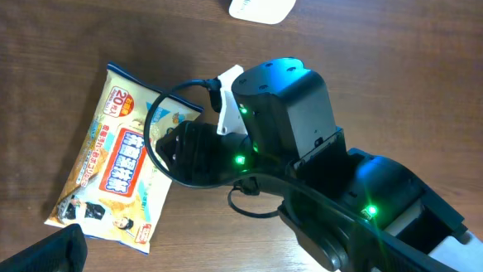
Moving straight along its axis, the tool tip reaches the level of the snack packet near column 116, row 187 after 0.214 meters.
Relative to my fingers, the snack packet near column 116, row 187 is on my left.
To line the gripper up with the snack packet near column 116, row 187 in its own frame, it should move 0.132 meters left and 0.132 meters down.
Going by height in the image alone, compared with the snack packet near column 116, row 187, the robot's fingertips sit lower.
